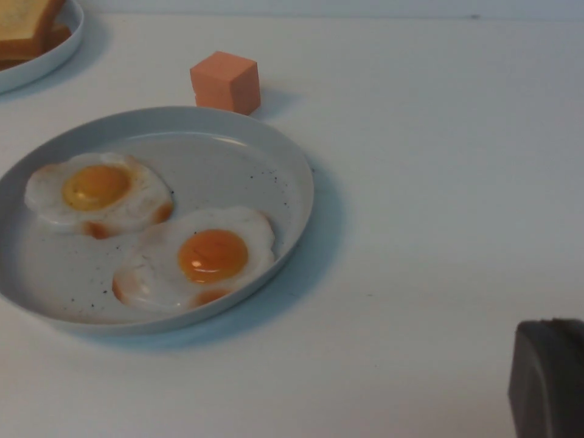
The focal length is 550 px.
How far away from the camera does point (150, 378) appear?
26.2 centimetres

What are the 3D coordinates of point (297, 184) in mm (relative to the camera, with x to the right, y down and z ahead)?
(3, -22, 350)

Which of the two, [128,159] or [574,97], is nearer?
[128,159]

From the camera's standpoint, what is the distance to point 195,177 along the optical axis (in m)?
0.364

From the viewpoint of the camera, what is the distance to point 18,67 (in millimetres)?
445

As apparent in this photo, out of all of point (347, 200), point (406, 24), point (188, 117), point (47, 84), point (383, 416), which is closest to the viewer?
point (383, 416)

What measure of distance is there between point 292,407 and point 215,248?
97mm

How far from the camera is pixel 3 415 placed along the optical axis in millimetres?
253

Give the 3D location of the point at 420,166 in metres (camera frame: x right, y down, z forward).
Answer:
(0.087, -0.036, 0.368)

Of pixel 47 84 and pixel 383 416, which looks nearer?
pixel 383 416

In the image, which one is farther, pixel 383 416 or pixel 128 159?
pixel 128 159

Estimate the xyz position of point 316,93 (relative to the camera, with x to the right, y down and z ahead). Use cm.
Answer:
(1.9, -10.1, 44.4)

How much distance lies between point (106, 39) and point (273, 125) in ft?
0.703

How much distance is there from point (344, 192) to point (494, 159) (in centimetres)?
10.8

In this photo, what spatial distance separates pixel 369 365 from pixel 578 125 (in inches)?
10.18

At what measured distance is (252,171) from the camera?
36.6cm

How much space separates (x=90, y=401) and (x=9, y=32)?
329mm

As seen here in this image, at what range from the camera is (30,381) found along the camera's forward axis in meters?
0.264

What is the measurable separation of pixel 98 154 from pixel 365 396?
237 mm

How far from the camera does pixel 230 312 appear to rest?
0.287m

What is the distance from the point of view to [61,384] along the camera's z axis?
263mm

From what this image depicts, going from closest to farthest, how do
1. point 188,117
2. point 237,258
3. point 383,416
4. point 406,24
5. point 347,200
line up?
point 383,416, point 237,258, point 347,200, point 188,117, point 406,24

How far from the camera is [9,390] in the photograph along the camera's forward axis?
0.858ft
